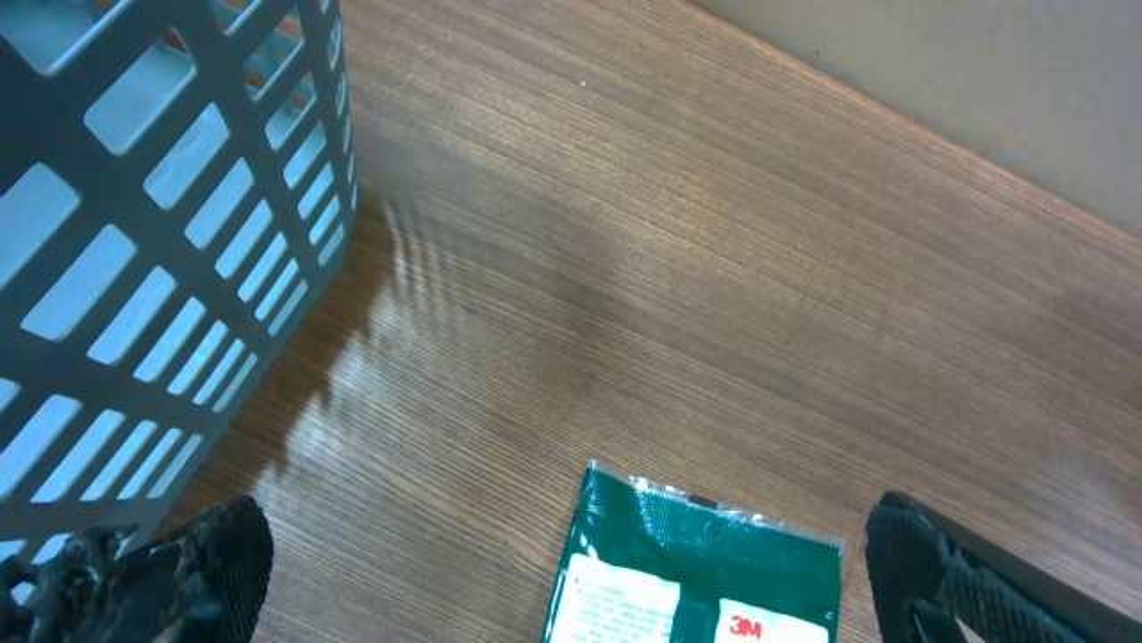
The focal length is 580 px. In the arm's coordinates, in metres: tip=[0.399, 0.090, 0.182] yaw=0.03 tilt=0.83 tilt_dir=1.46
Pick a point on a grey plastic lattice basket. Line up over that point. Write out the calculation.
Grey plastic lattice basket: at (181, 186)
Spot straight below the gripper: (508, 539)
Error right in the image ≈ -0.095 m
Error up in the image ≈ 0.082 m
Image right, in the arm's axes = (cos(yaw), sin(yaw)) = (cos(0.03), sin(0.03)) = (1.000, 0.030)
Image up, in the arm's axes = (-sin(yaw), cos(yaw)) = (-0.030, 1.000)
Move = error right × image right + error up × image up = -0.095 × (1.000, 0.030) + 0.082 × (-0.030, 1.000) = (-0.097, 0.079) m
Goal = tip + move = (0.399, 0.090) + (-0.097, 0.079) = (0.302, 0.169) m
Length of the move = √((-0.097)² + 0.079²) = 0.125 m
Lined up already (within 0.02 m)? 0.125 ≥ 0.02, so no
